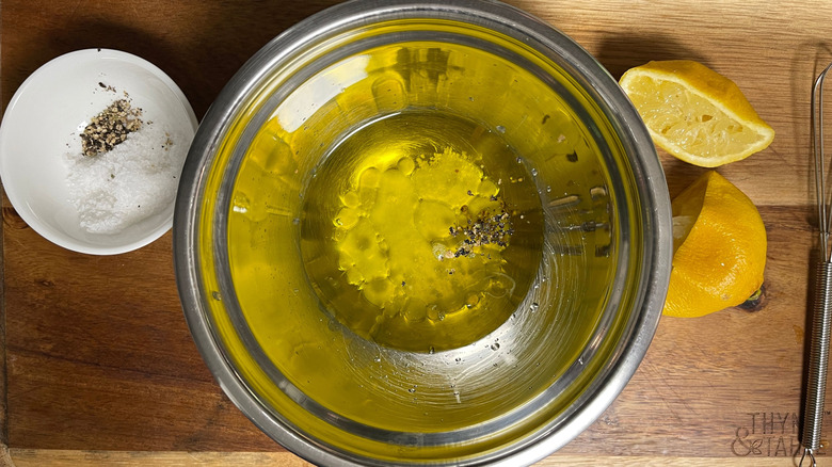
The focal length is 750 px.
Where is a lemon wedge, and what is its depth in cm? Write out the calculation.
Position in the image: (696, 112)
Edge pixels: (624, 74), (764, 148)
Span in the image = √((764 - 624)² + (148 - 74)²) = 158 px
True span ≈ 7.6 cm
Depth = focal length × true span / span in the image = 750 × 7.6 / 158 = 36.1 cm
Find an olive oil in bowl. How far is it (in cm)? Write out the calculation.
Position in the image: (420, 230)
Edge pixels: (301, 241), (542, 220)
Span in the image = √((542 - 301)² + (241 - 220)²) = 242 px
True span ≈ 11.5 cm
Depth = focal length × true span / span in the image = 750 × 11.5 / 242 = 35.6 cm
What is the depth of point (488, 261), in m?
0.36
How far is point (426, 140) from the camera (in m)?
0.36
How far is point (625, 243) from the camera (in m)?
0.30
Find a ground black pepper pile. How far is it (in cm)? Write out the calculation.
Position in the image: (483, 231)
Edge pixels: (453, 252), (510, 221)
Span in the image = √((510 - 453)² + (252 - 221)²) = 65 px
True span ≈ 3.1 cm
Depth = focal length × true span / span in the image = 750 × 3.1 / 65 = 35.8 cm
